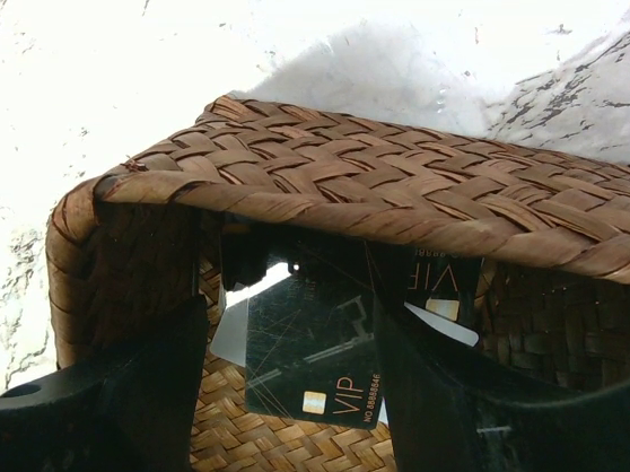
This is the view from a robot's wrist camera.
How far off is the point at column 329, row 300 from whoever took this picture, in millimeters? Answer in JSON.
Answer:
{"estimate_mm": 157}
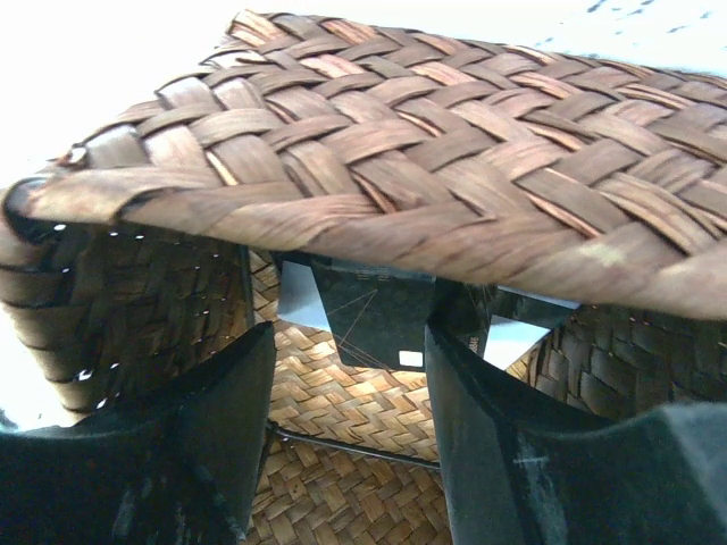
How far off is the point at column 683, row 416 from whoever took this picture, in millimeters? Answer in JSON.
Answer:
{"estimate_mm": 33}
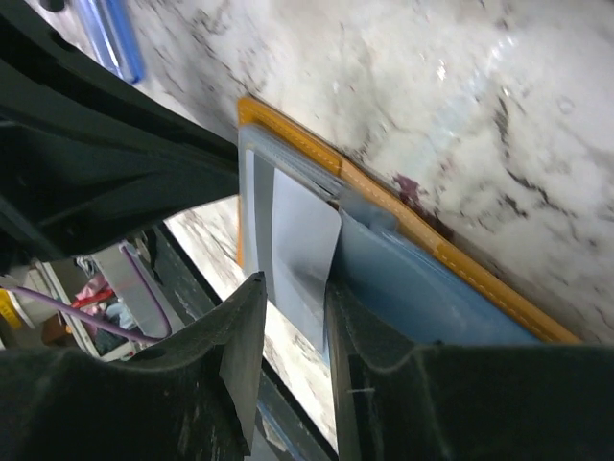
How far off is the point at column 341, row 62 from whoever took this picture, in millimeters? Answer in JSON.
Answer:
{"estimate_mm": 113}
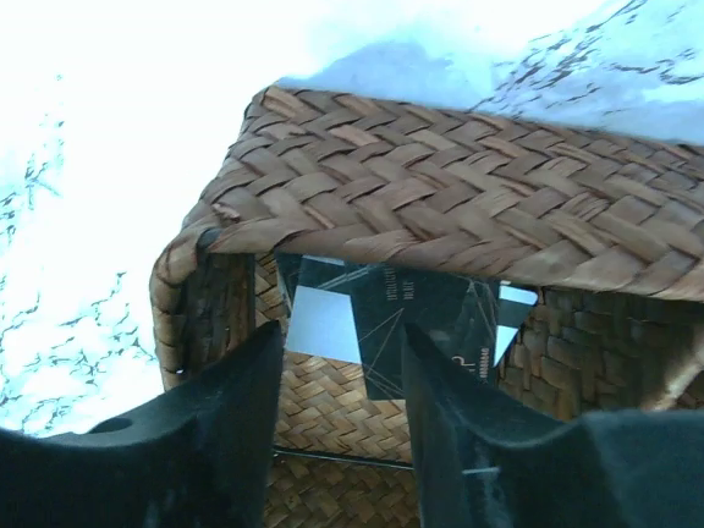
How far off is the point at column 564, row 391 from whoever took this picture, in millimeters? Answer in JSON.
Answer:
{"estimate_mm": 153}
